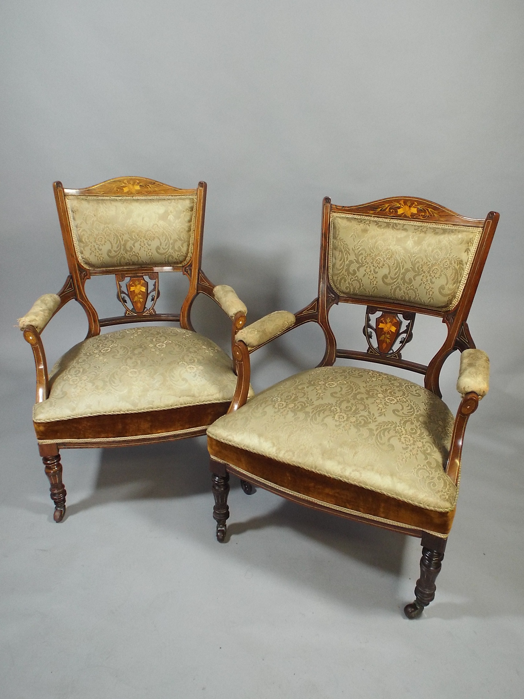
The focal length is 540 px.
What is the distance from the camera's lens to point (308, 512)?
6.59 ft

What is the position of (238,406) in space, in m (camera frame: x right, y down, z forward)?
(-0.07, 0.18, 1.72)

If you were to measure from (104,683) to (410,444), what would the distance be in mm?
1008

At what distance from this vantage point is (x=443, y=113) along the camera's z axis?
225 cm

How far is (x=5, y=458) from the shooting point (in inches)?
88.3

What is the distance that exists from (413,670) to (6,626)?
1130 mm

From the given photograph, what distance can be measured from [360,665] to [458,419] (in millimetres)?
709

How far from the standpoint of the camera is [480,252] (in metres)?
1.70

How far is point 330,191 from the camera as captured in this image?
8.14 ft

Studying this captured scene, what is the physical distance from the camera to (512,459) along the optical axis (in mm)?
2299

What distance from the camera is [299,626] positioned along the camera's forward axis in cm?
155

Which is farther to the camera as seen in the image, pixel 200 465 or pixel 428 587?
pixel 200 465

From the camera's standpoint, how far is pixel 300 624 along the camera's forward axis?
1.56 metres

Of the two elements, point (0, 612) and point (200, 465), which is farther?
point (200, 465)

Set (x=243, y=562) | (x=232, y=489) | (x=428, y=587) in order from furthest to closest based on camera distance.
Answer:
(x=232, y=489), (x=243, y=562), (x=428, y=587)

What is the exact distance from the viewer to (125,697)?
135 cm

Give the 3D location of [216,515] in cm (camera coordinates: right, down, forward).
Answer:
(-15, 55, 180)

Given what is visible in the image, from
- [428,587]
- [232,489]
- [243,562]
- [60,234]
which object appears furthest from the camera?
[60,234]

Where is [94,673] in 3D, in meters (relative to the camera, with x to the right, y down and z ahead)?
(-0.44, 0.84, 1.41)

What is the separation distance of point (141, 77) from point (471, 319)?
1.89 m

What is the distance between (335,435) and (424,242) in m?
0.72

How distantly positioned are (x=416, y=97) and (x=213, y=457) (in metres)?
1.69
